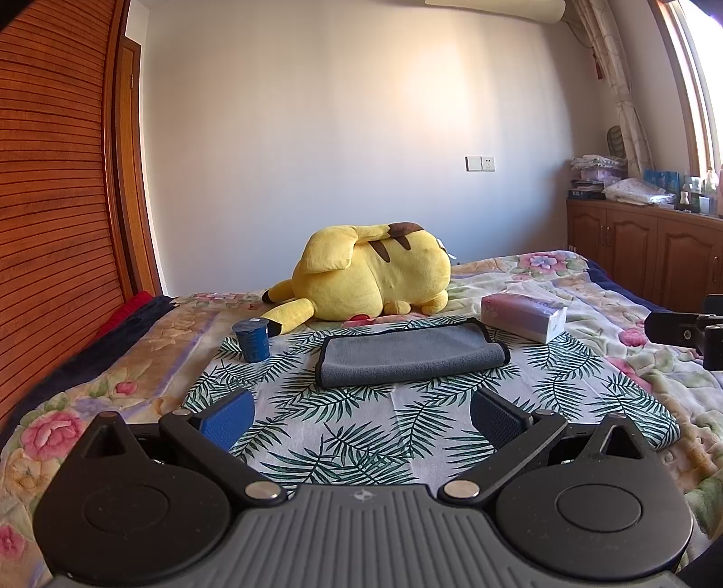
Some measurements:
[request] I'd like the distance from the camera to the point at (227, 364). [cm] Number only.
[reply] 56.4
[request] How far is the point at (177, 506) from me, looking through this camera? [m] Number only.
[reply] 0.050
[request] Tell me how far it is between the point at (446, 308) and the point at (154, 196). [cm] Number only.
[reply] 177.3
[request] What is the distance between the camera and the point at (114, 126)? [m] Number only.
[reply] 0.650
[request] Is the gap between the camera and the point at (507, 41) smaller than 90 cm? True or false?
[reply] false
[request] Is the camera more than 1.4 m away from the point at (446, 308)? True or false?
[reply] false
